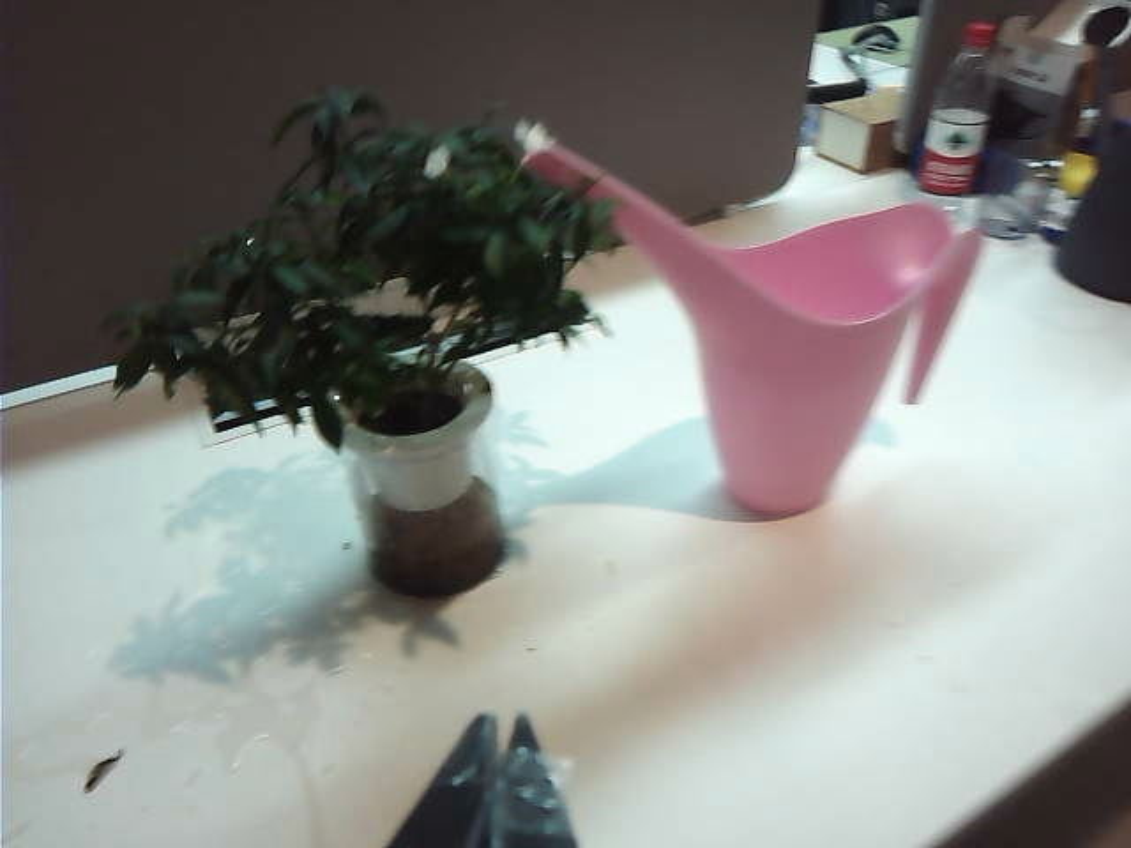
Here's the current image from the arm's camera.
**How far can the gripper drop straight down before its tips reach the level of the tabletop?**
~351 millimetres

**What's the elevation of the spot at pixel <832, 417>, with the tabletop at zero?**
~109 millimetres

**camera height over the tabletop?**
~438 millimetres

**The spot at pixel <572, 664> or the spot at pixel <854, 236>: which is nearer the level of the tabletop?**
the spot at pixel <572, 664>

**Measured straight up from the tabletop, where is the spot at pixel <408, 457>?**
~127 millimetres

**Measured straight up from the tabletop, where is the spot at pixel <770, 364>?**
~158 millimetres

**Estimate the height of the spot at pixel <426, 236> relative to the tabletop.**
~276 millimetres

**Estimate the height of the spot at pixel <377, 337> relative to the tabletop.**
~227 millimetres

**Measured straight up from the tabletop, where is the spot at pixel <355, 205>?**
~284 millimetres

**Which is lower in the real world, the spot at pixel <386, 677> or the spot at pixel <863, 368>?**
the spot at pixel <386, 677>

